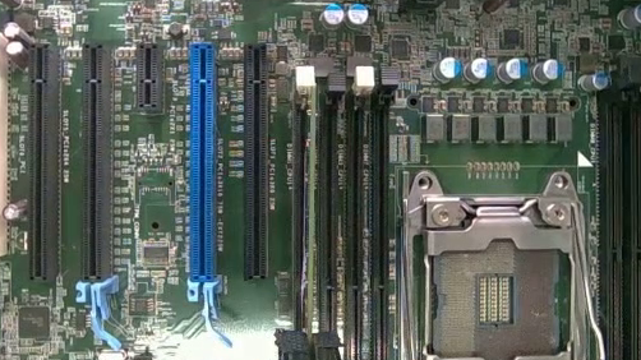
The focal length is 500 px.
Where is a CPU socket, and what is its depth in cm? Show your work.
Position in the image: (498, 295)
Opposite edges: (398, 297), (591, 299)
Apparent span = sqrt((591 - 398)**2 + (299 - 297)**2) = 193 px
True span ~ 7.8 cm
Depth = focal length * true span / apparent span = 500 * 7.8 / 193 = 20.2 cm
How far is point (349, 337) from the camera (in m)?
0.198
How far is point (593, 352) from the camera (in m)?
0.199
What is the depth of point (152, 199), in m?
0.198
